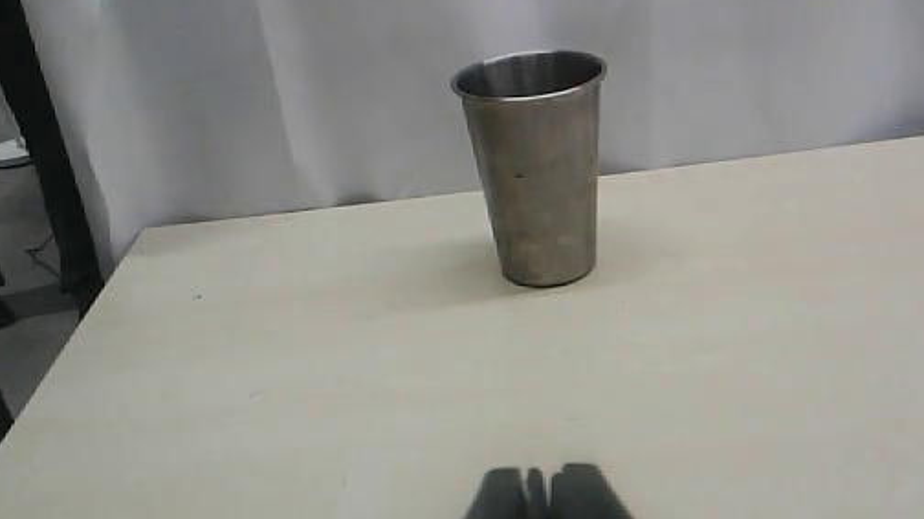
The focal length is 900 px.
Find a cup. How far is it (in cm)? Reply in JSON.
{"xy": [534, 162], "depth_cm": 48.7}
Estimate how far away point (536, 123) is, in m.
0.473
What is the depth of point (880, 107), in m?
0.672
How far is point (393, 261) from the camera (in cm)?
57.7
